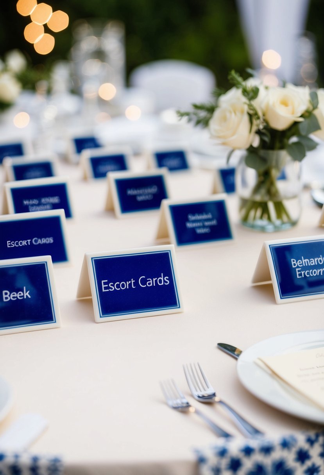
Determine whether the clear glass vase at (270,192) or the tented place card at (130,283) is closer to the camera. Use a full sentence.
Of the clear glass vase at (270,192) and the tented place card at (130,283), the camera is closer to the tented place card.
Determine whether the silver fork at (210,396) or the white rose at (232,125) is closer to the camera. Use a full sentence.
Of the silver fork at (210,396) and the white rose at (232,125), the camera is closer to the silver fork.
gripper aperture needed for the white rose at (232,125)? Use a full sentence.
A grasp on the white rose at (232,125) requires a jaw opening of about 0.062 m.
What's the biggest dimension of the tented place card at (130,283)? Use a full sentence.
Lengthwise, the tented place card at (130,283) comes in at around 0.114 m.
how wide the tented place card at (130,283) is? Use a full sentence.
The tented place card at (130,283) is roughly 0.078 m across.
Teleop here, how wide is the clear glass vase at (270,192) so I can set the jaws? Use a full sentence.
For the clear glass vase at (270,192), the width is 0.090 m.
